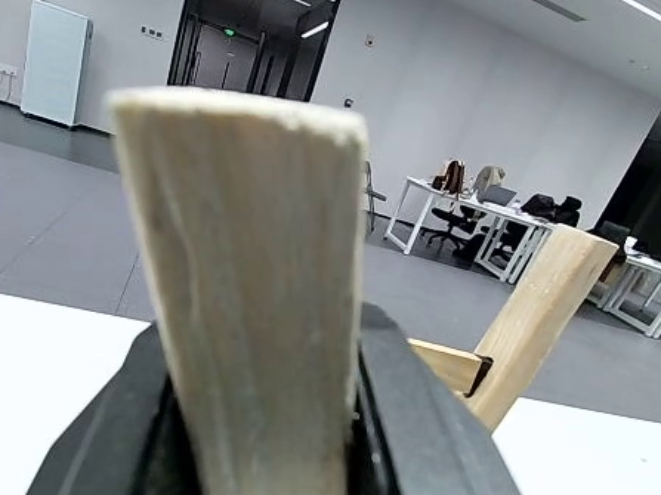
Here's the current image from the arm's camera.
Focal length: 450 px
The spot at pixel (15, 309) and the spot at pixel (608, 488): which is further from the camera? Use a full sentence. Comparing how far the spot at pixel (15, 309) and the spot at pixel (608, 488) are from the camera, the farther is the spot at pixel (608, 488).
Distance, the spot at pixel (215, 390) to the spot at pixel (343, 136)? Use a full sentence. The 3D distance between the spot at pixel (215, 390) and the spot at pixel (343, 136) comes to 36 millimetres.
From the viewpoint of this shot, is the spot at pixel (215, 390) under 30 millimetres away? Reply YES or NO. NO
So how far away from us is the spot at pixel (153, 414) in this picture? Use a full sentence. The spot at pixel (153, 414) lies at roughly 57 millimetres from the camera.
